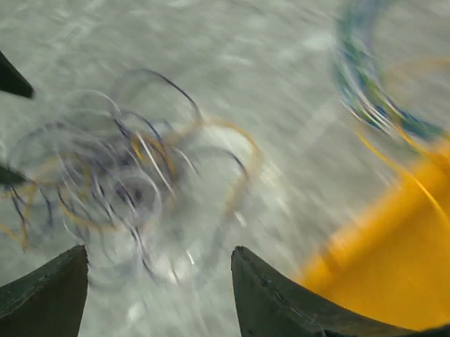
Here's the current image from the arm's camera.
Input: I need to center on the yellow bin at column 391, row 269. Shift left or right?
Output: right
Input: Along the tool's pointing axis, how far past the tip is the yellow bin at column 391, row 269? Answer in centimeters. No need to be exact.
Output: roughly 7 centimeters
